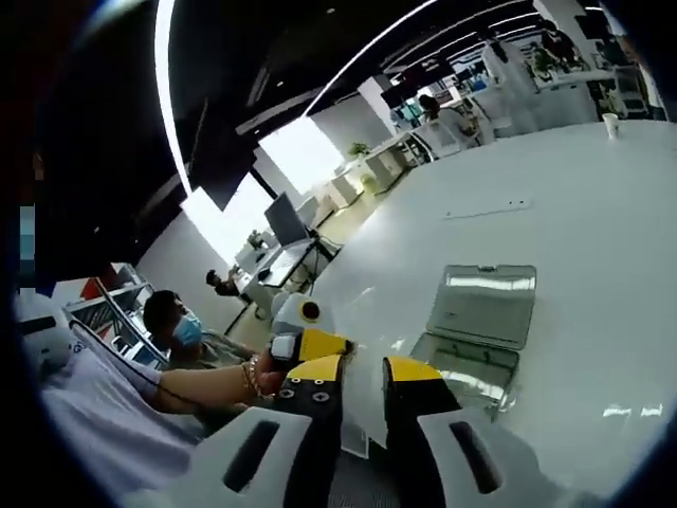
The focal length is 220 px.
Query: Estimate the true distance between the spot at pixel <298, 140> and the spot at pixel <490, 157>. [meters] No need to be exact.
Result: 5.0 m.
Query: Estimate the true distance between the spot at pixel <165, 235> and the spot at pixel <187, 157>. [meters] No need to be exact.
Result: 1.7 m.
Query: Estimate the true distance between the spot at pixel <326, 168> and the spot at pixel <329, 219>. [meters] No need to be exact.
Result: 1.2 m.
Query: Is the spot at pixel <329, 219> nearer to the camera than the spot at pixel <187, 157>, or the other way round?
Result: The spot at pixel <187, 157>.
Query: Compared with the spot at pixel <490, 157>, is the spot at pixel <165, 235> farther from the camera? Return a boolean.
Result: True
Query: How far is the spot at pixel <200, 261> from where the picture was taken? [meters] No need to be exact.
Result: 3.6 m.
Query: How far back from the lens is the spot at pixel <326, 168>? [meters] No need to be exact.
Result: 5.0 m.
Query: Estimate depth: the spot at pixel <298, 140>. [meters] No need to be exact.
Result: 4.7 m.
